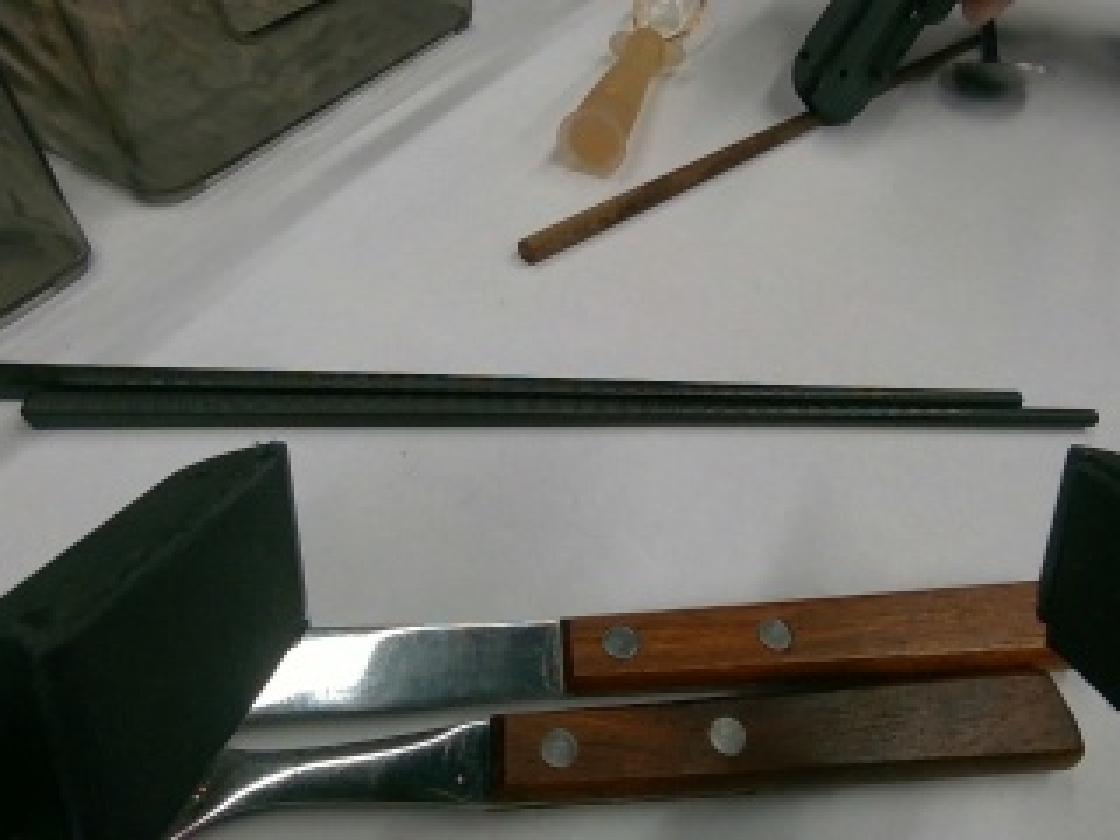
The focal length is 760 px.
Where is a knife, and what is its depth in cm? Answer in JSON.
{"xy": [929, 631], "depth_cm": 13.4}
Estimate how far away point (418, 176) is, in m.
0.223
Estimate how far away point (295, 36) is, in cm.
21.4
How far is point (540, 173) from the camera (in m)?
0.230
